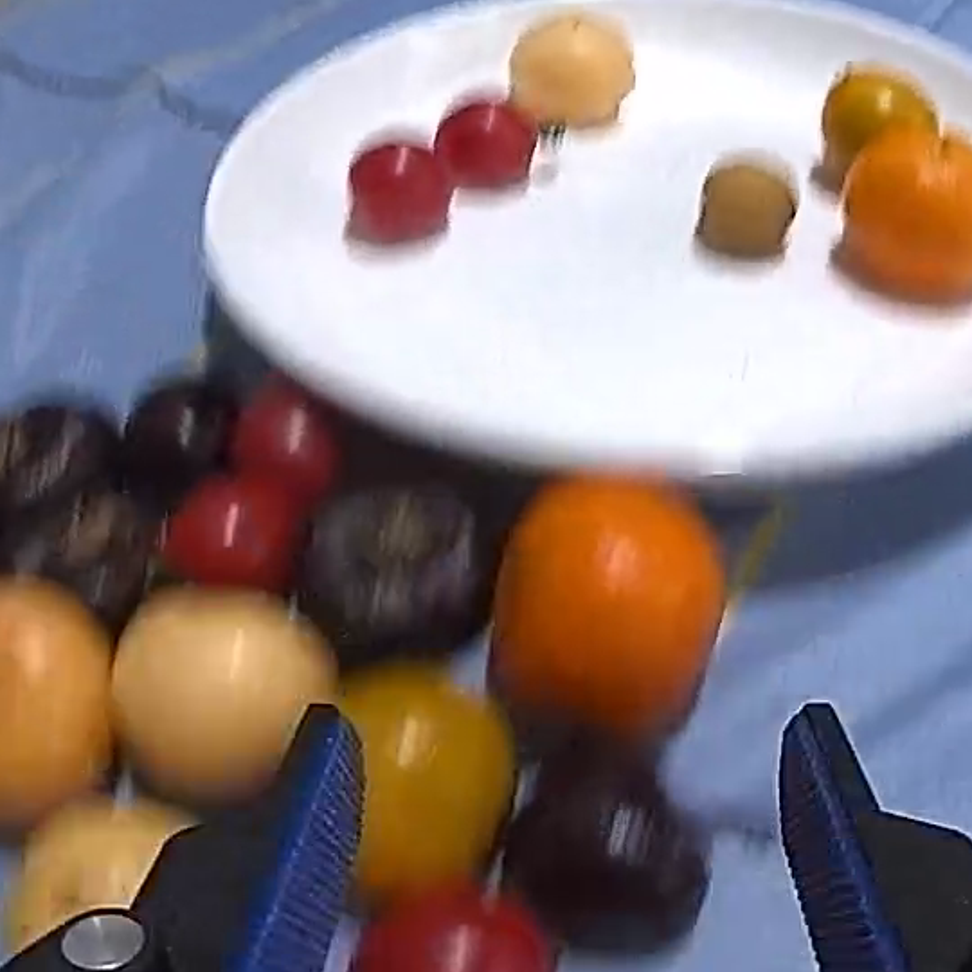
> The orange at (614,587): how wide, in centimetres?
4.0 centimetres
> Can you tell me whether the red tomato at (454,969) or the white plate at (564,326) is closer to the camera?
The red tomato
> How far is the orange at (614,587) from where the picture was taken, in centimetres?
18.5 centimetres
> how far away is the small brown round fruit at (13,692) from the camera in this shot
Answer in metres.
0.176 metres
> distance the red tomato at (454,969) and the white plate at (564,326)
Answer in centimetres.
17.7 centimetres
